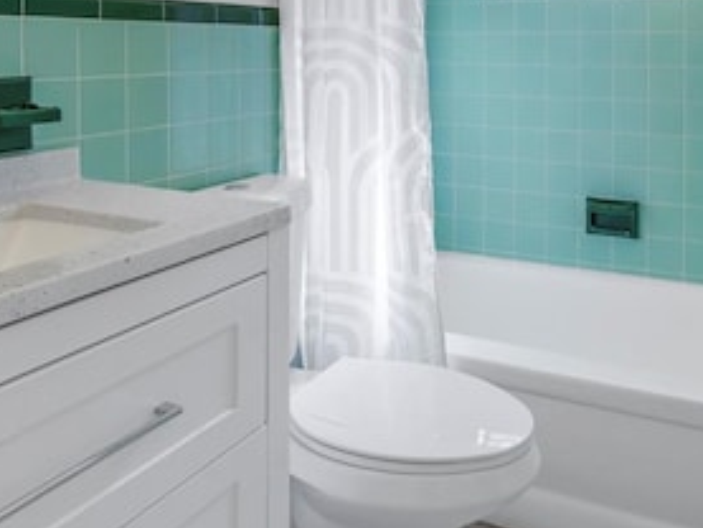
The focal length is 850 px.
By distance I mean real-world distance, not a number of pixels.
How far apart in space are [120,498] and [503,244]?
2074 mm

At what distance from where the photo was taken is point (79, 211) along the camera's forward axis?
50.3 inches

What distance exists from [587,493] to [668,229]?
3.18ft

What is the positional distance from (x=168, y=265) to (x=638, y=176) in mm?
1970

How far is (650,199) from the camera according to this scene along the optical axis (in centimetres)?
263

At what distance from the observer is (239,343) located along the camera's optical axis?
116 cm

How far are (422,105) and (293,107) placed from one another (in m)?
0.32

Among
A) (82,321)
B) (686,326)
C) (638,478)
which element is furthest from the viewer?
(686,326)

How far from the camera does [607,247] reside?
272 centimetres

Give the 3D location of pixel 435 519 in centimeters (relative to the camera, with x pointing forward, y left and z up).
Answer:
(150, -14, -43)

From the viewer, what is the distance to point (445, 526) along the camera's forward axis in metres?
1.53

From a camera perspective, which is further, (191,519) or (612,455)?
(612,455)

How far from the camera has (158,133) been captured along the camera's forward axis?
1.76m

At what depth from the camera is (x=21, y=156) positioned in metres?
1.45

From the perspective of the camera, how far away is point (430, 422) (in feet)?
5.29

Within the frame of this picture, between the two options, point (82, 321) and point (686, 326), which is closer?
point (82, 321)

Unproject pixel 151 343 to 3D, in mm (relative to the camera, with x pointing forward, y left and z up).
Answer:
(1001, 233, -90)

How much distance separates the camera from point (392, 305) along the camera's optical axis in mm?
2072

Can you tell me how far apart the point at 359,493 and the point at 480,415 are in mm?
282

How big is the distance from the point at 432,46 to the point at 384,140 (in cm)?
98

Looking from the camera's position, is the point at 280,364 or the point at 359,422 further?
the point at 359,422

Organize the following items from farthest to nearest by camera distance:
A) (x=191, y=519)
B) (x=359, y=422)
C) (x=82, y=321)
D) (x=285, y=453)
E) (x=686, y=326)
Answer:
(x=686, y=326), (x=359, y=422), (x=285, y=453), (x=191, y=519), (x=82, y=321)

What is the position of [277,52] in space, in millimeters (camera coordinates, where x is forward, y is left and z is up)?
(2141, 189, 544)
